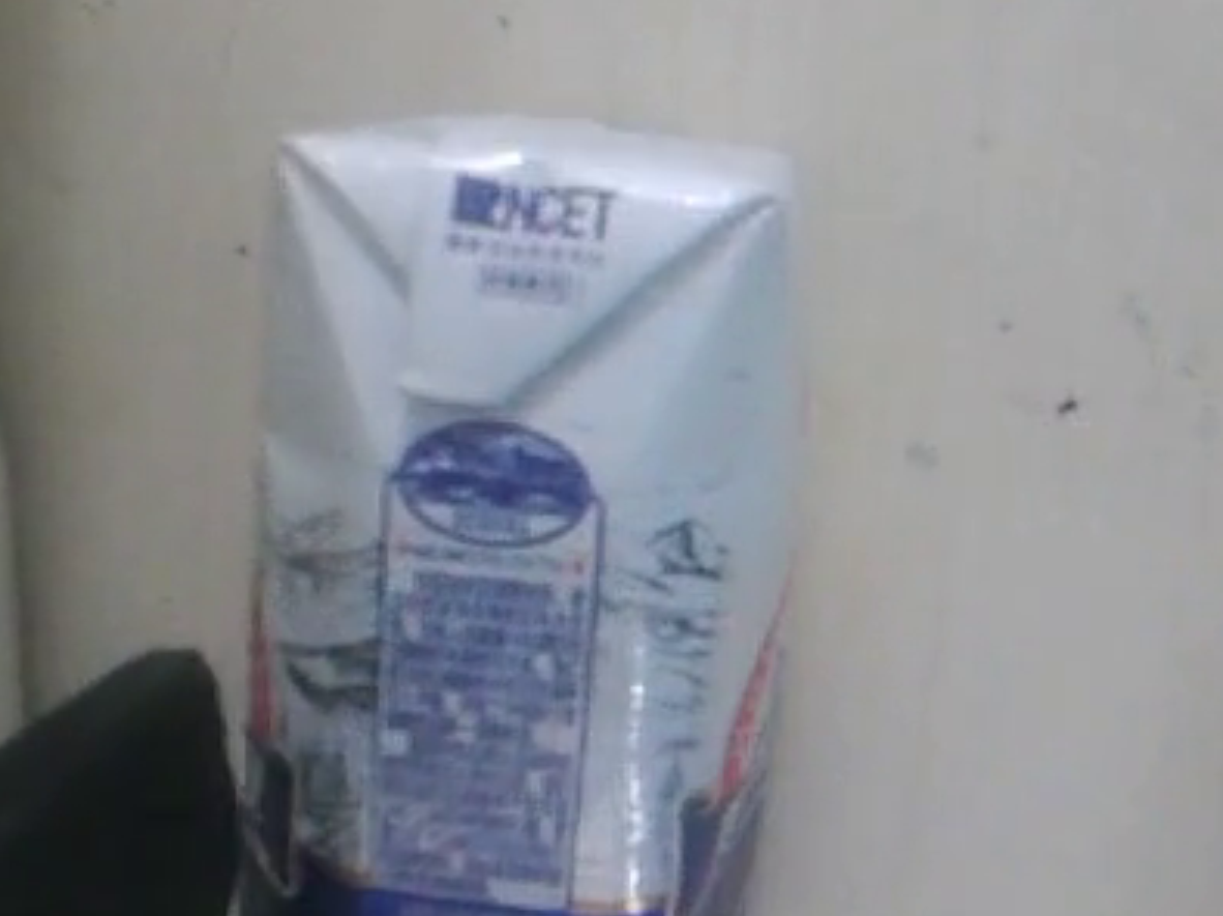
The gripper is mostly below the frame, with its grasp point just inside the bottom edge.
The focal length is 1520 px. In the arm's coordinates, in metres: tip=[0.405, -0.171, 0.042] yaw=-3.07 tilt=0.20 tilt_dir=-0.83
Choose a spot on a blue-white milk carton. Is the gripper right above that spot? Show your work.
Blue-white milk carton: at (519, 725)
Spot straight below the gripper: (815, 624)
Gap right in the picture: about -0.021 m
Gap up in the picture: about 0.009 m (measured parallel to the ground, though from here the point appears below the landing spot)
Picture right, in the arm's axes = (cos(yaw), sin(yaw)) = (cos(-3.07), sin(-3.07)) = (-0.997, -0.072)
Picture up, in the arm's axes = (-sin(yaw), cos(yaw)) = (0.072, -0.997)
Move = gap right * picture right + gap up * picture up = -0.021 * (-0.997, -0.072) + 0.009 * (0.072, -0.997) = (0.022, -0.007) m
Target = tip + move = (0.405, -0.171) + (0.022, -0.007) = (0.427, -0.178) m
Distance to move = sqrt(0.022^2 + (-0.007)^2) = 0.023 m
Lined up (within 0.02 m)? 0.023 >= 0.02, so no
